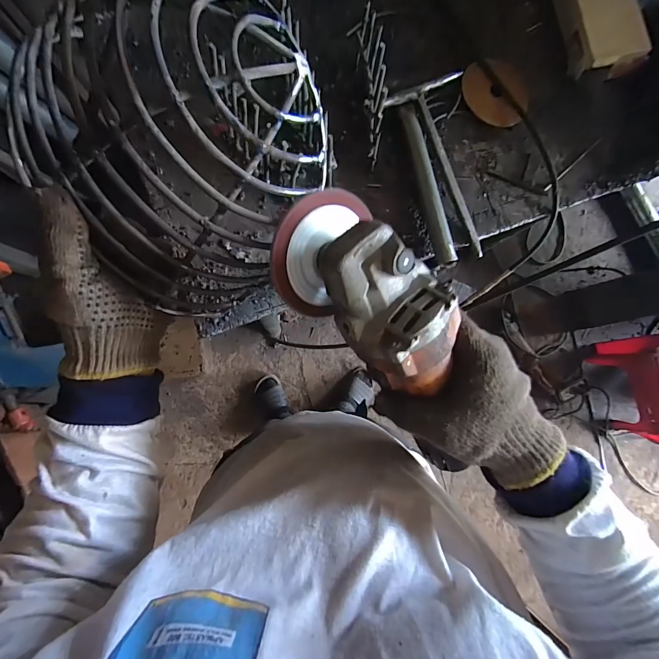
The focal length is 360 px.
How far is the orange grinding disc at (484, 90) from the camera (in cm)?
46.9
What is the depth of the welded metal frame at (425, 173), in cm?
43.2
